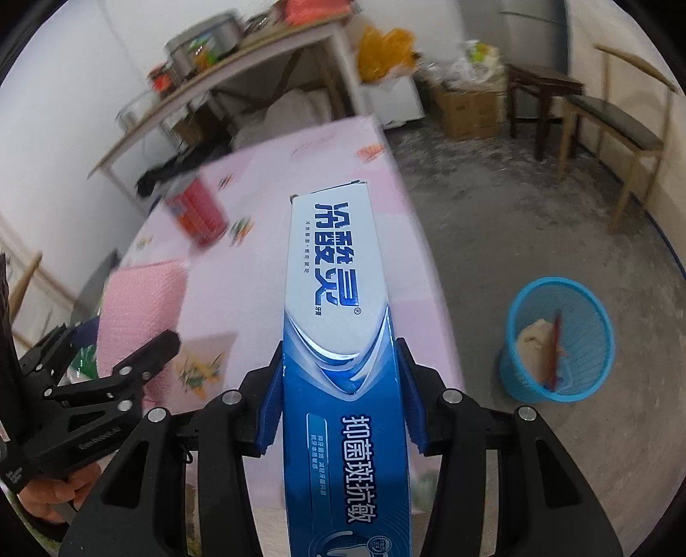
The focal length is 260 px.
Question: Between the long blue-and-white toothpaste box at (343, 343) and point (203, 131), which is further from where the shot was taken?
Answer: Point (203, 131).

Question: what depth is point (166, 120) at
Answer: 116.2 centimeters.

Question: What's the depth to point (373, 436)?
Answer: 7.8 centimeters.

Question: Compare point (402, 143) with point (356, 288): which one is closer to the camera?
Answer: Point (356, 288).

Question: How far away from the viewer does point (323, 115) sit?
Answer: 115.3 centimeters.

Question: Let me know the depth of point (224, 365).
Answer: 21.0 centimeters.

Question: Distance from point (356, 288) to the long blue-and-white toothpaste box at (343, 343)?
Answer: 2.5 centimeters.

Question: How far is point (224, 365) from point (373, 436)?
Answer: 17.5 centimeters.

